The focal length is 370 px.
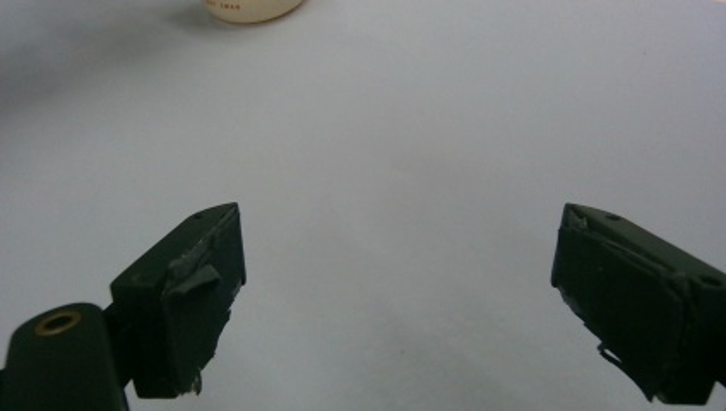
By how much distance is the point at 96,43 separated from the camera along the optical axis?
0.334 m

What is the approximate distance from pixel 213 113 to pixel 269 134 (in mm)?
51

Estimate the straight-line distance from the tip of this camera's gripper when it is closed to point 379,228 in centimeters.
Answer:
8.1

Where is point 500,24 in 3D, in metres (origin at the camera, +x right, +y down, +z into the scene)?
(0.108, -0.141, 0.290)

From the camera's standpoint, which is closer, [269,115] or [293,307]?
[293,307]

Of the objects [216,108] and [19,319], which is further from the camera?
[216,108]

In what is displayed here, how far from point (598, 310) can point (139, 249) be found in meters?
0.210

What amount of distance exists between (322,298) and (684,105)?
9.49 inches

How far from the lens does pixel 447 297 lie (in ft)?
0.555

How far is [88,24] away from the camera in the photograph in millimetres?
358

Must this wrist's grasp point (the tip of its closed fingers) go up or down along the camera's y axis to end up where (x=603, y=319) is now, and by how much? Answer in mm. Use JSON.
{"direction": "down", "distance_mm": 17}

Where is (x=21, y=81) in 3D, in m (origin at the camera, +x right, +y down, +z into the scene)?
(-0.285, -0.104, 0.310)

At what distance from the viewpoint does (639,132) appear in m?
0.213

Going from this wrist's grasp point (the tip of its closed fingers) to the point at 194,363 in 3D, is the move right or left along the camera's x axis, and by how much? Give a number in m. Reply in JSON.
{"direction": "left", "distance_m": 0.041}

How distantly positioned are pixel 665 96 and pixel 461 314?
0.636 ft

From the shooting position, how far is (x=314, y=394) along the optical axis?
0.151m

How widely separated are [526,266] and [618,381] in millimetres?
55

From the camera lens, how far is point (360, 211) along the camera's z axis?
0.660 feet

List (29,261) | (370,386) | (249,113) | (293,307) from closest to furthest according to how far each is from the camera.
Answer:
(370,386), (293,307), (29,261), (249,113)

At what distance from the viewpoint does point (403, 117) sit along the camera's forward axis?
240mm

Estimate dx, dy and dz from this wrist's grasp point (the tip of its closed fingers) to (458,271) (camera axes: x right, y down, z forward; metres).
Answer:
(0.036, 0.025, 0.064)

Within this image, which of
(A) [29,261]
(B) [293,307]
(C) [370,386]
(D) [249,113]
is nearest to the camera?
(C) [370,386]

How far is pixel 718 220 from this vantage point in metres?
0.177

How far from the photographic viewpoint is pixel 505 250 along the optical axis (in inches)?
7.06

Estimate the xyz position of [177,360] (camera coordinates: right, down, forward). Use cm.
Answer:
(-3.3, 2.7, 6.5)

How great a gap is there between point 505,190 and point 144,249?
0.647 ft
